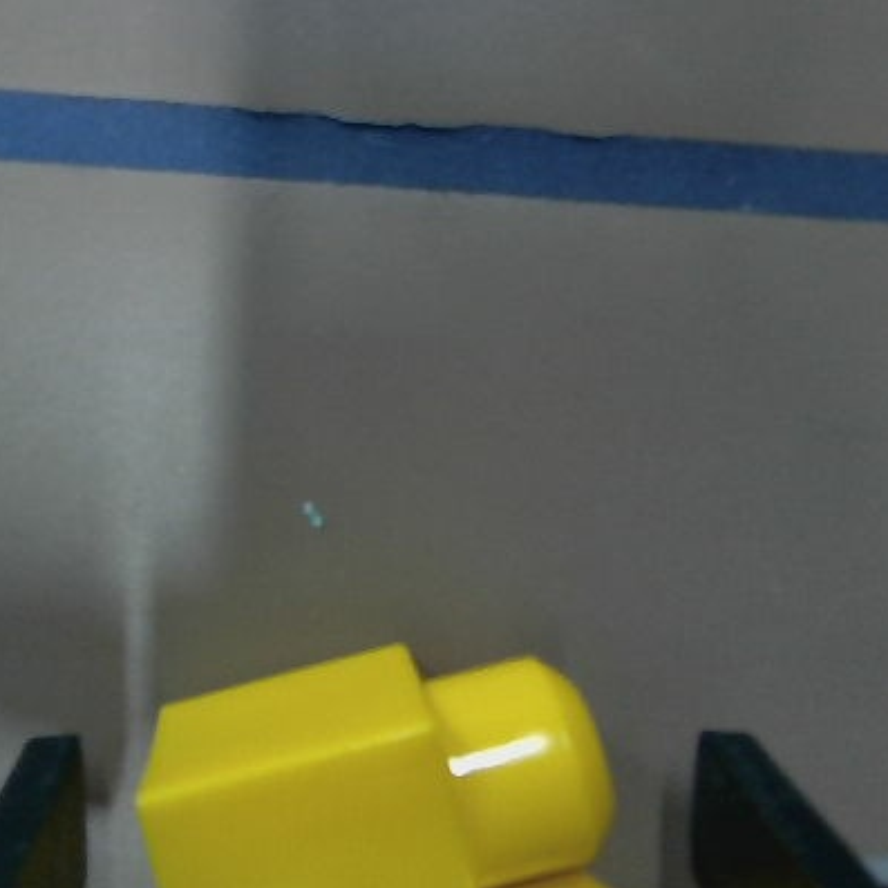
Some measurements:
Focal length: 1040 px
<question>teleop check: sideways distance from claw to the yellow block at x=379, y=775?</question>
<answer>0.4 cm to the left</answer>
